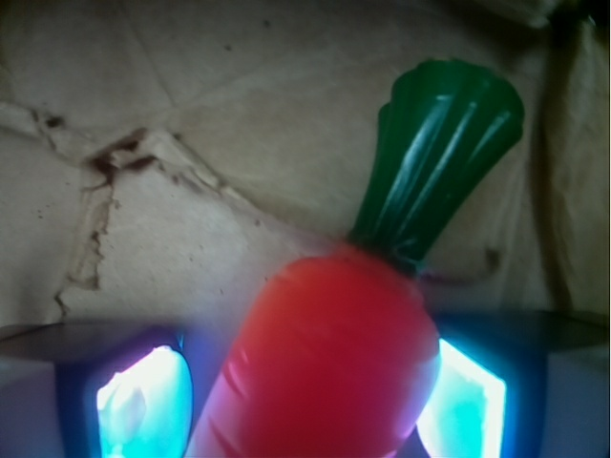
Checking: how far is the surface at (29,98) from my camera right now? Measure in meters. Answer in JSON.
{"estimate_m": 0.062}
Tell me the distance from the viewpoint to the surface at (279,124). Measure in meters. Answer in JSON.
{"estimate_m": 0.067}
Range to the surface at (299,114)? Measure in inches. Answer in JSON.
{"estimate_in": 2.7}
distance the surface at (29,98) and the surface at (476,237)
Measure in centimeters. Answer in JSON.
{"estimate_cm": 10.3}
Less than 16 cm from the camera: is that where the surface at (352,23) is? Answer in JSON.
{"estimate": true}
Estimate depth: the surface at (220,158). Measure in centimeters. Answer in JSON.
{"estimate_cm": 6.6}
